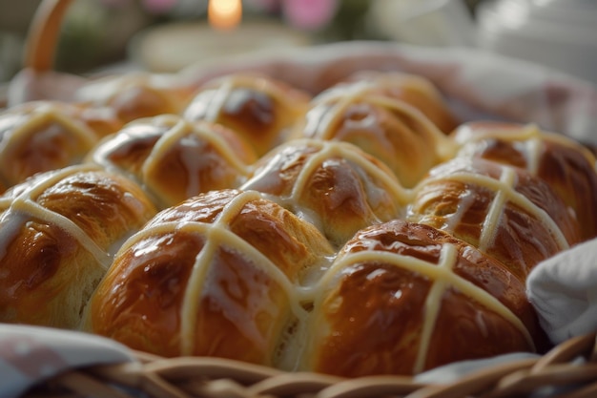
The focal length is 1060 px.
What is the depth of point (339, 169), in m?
0.393
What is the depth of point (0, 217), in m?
0.371
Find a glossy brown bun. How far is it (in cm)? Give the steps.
Pixel: (213, 282)
Edge pixels: (89, 308), (331, 255)
Apparent size = √((331 - 89)² + (308 - 255)²) = 248 px
Real size ≈ 8.0 cm
Depth = focal length × real size / apparent size = 1060 × 8.0 / 248 = 34.2 cm
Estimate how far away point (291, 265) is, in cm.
35.0
